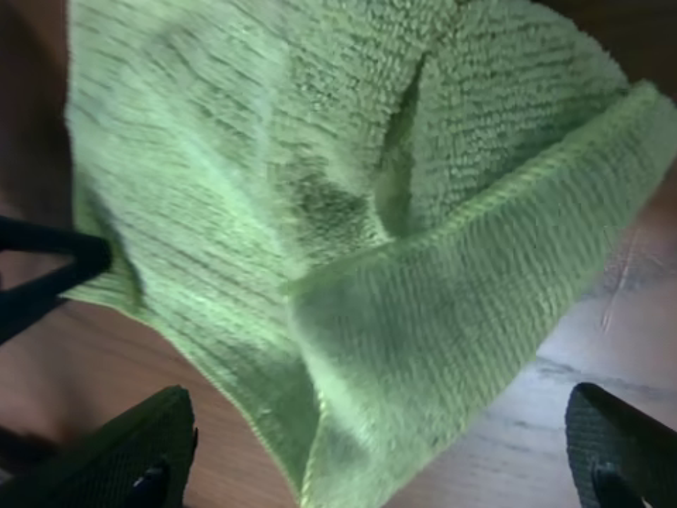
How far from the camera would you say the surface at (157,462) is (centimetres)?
I'd estimate 8.3 cm.
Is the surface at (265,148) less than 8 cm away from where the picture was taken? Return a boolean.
False
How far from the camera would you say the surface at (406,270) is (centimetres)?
The surface at (406,270) sits about 9.8 cm away.
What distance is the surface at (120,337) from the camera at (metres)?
I'd estimate 0.279 m.
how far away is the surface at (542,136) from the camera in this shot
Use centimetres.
It's 8.8 cm away.
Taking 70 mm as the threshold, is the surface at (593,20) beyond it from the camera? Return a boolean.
True
